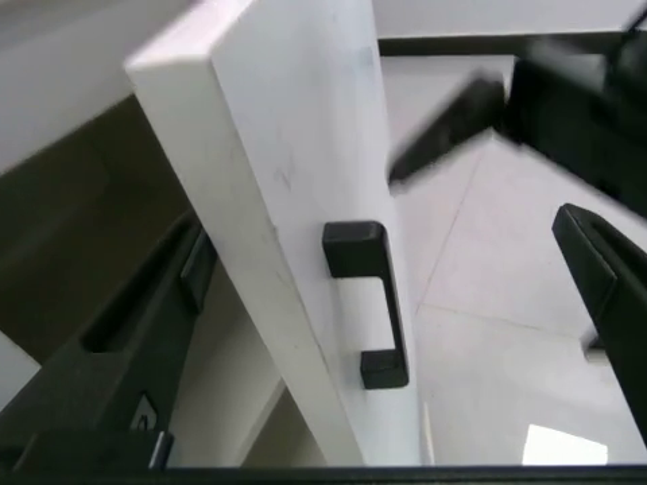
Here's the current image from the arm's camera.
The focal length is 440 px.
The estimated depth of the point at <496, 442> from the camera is 63.0cm.
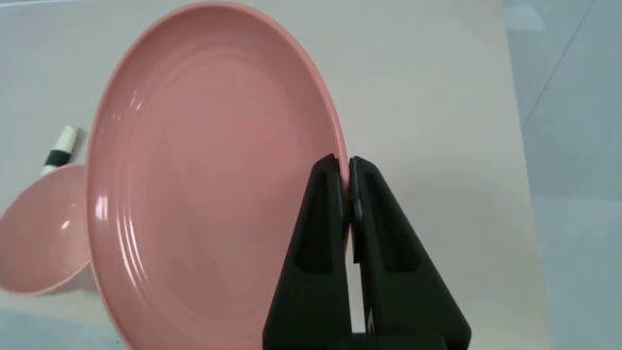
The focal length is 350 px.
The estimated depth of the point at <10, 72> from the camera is 67.4cm.
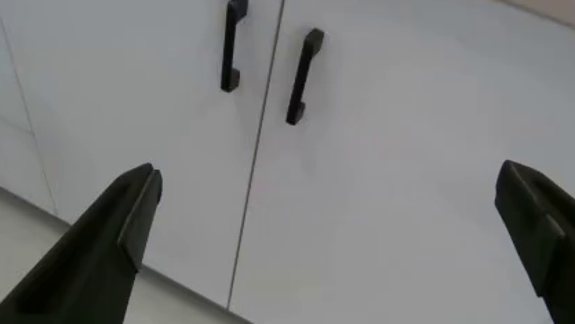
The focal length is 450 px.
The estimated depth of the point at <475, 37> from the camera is 38.0cm.
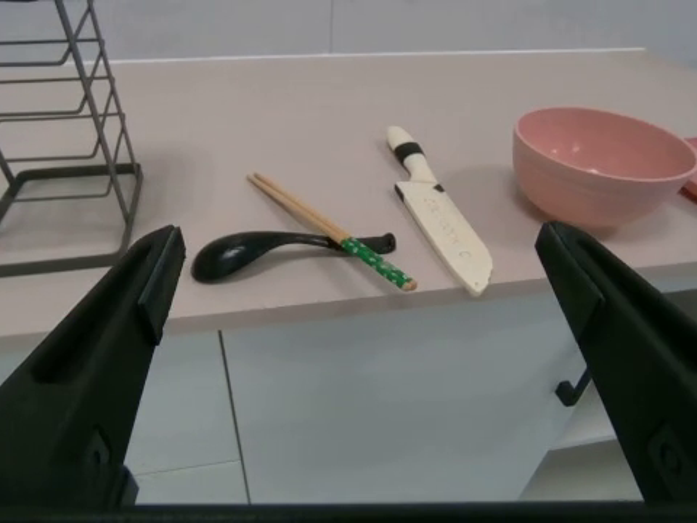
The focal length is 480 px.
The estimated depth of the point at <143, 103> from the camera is 64.1cm.
